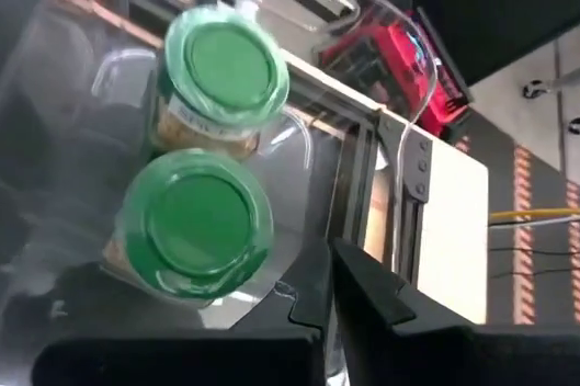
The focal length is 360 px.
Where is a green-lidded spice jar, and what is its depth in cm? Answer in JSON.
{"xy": [223, 75], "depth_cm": 12.0}
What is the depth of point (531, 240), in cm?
191.9
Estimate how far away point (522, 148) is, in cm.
202.4
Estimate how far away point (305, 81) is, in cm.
26.5
